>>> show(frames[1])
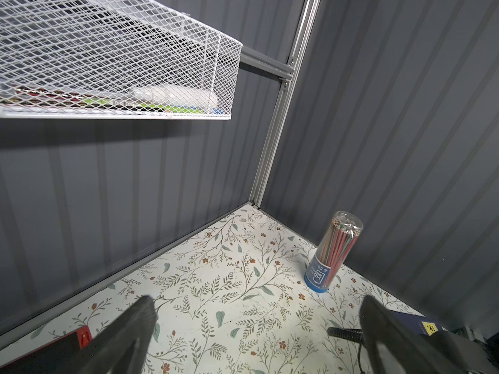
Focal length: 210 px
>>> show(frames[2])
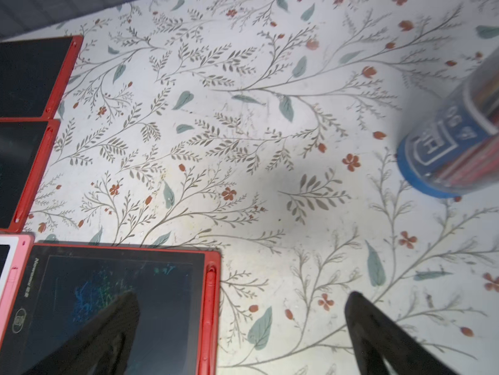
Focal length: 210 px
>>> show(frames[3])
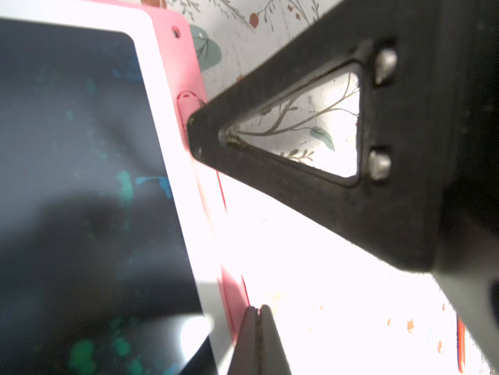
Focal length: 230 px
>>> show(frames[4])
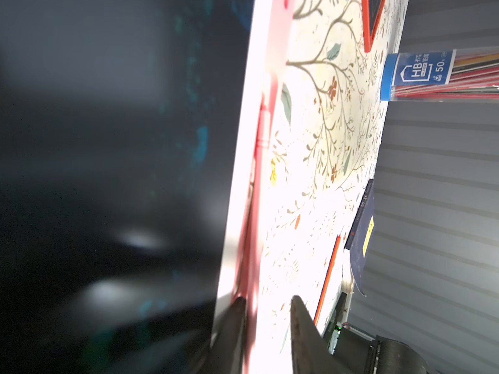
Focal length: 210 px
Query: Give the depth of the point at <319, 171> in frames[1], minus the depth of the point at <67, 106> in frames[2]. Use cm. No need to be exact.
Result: 41
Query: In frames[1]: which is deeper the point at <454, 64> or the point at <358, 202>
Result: point at <358, 202>
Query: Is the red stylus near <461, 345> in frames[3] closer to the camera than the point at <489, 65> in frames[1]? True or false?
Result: true
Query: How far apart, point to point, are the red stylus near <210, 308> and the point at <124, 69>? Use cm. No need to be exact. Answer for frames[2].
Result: 31
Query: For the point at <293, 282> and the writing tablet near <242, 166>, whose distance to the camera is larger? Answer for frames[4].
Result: point at <293, 282>
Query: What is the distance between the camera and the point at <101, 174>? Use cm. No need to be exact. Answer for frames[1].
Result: 36
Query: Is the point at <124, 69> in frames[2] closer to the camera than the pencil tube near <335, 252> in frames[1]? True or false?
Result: true
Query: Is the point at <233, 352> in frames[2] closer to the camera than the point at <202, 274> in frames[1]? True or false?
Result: true
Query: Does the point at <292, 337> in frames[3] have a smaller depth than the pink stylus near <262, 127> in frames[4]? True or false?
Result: false
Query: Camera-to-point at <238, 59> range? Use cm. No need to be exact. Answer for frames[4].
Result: 7
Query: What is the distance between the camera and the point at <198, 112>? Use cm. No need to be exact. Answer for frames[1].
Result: 30
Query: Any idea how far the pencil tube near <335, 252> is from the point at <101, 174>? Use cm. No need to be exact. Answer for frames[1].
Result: 50
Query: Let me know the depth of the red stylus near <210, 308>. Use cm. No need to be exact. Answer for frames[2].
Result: 19
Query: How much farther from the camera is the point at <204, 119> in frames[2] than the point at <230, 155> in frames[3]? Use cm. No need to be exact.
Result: 18
